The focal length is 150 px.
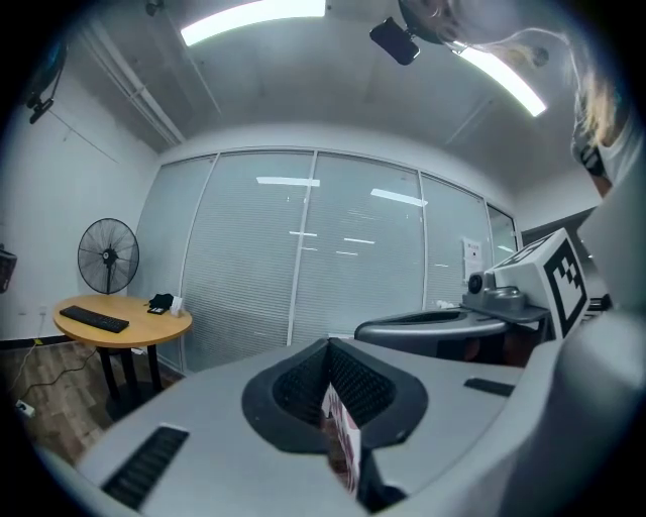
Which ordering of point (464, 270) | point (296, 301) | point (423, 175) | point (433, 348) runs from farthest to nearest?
point (423, 175) > point (464, 270) > point (296, 301) > point (433, 348)

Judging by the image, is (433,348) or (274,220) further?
(274,220)

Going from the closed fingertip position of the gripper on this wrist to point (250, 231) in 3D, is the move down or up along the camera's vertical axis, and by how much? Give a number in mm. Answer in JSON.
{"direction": "up", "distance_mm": 288}

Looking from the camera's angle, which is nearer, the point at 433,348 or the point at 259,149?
the point at 433,348

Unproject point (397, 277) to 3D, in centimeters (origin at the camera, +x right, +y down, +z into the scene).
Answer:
(58.6, 14.2, 117.5)

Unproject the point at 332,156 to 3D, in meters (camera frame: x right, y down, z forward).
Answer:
(0.072, -1.019, 1.328)

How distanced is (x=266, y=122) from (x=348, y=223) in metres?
1.614

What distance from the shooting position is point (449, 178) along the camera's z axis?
1.370 m

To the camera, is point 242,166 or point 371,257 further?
point 242,166

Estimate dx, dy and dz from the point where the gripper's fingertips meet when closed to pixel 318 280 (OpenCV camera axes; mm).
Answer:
(-60, 102, 1044)

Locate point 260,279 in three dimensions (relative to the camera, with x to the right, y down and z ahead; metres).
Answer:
(-0.503, 0.152, 1.138)

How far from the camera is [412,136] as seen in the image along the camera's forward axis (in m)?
1.433

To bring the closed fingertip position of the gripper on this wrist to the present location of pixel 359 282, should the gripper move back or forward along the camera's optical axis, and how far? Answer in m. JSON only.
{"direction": "forward", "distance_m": 1.051}

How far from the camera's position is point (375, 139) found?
139.5 centimetres

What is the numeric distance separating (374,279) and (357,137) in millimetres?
1503

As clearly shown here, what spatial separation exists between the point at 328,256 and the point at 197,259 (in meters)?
1.176

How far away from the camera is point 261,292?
112.4 cm

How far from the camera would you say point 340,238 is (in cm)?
120.5

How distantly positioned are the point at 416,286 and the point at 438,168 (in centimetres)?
142.5

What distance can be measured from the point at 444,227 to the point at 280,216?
154.7cm

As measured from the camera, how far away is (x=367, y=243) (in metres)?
1.207

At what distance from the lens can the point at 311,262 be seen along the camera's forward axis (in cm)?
117.1

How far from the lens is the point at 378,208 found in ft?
4.121

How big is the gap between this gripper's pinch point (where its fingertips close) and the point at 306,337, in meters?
1.126

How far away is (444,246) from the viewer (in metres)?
1.234

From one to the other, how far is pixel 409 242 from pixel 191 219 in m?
2.048

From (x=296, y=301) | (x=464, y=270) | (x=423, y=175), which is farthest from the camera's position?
(x=423, y=175)
